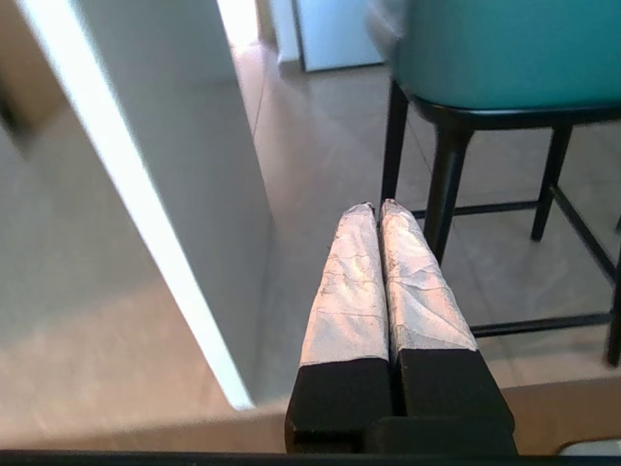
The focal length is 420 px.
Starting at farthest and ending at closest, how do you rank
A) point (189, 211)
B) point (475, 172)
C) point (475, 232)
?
point (475, 172) > point (475, 232) > point (189, 211)

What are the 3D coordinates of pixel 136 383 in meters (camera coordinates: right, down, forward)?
(-0.363, 0.316, 0.904)

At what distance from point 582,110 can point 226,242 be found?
1.872 feet

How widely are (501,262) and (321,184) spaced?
2.040 feet

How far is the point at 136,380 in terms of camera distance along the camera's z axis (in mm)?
909

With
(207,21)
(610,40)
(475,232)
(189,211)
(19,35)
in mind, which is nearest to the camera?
(610,40)

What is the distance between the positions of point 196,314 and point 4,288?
2.880ft

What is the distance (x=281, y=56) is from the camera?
2276 millimetres

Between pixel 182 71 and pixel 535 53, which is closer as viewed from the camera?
pixel 535 53

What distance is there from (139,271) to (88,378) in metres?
0.323

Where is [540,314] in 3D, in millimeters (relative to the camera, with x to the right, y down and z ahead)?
(507, 180, 896)

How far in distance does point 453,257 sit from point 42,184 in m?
1.500

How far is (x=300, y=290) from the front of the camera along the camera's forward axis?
105.1 cm

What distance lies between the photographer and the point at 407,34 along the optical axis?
0.456m

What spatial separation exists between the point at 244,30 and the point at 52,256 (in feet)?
7.065

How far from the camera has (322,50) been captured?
2033 millimetres

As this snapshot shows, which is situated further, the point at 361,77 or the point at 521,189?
the point at 361,77

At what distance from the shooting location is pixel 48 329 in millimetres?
1059

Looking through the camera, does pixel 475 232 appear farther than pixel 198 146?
Yes

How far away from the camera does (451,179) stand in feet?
1.848

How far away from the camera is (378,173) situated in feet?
4.620

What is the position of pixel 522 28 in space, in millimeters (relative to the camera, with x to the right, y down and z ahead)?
(193, -186, 373)

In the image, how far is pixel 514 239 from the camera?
108.4cm
